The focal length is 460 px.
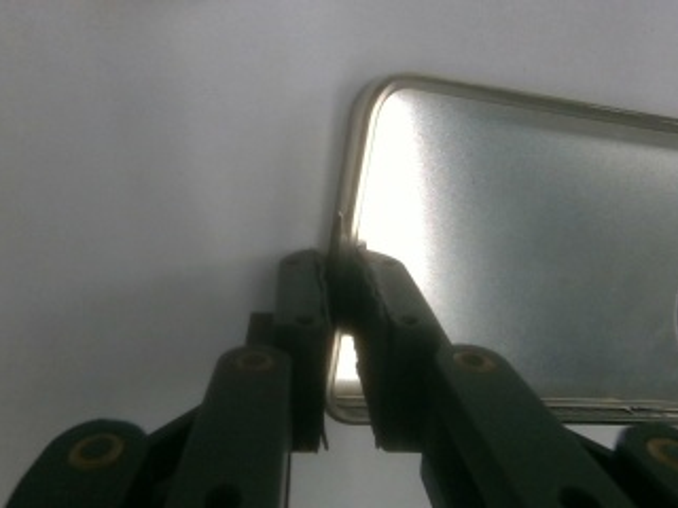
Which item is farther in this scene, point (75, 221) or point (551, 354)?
point (551, 354)

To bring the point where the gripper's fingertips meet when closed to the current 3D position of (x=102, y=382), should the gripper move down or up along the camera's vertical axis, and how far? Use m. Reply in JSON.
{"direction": "down", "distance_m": 0.023}

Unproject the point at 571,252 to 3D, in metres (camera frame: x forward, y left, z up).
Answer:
(0.126, -0.060, 0.000)

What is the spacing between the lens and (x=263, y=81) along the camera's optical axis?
0.09 m

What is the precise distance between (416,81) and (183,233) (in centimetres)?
6.1

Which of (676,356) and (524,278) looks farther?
(676,356)

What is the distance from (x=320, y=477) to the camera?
0.13m

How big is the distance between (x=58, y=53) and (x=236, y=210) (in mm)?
45

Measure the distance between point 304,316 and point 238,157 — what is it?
0.139 feet

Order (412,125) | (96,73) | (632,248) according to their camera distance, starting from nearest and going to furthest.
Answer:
(96,73)
(412,125)
(632,248)

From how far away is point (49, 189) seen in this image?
0.09 metres

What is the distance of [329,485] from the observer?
0.13 m

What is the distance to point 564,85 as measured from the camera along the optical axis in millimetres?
114

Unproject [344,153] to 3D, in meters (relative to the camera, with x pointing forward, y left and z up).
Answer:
(0.103, -0.001, 0.022)

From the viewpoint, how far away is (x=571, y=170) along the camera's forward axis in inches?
4.73

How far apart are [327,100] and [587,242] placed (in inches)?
3.11

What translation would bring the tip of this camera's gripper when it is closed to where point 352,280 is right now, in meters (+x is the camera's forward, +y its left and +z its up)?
(-0.023, -0.005, 0.001)

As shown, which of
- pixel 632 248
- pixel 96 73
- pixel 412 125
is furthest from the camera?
pixel 632 248

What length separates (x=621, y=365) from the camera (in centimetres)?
13.2

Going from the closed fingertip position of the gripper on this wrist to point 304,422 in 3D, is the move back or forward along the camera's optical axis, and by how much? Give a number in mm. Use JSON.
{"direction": "back", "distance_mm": 44}

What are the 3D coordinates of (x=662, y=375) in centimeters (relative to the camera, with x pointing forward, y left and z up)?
(13.8, -9.0, -3.4)

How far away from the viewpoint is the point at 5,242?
88mm

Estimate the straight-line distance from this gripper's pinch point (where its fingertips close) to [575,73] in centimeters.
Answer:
7.6

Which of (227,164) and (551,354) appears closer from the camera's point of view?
(227,164)

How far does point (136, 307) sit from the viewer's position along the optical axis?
99mm
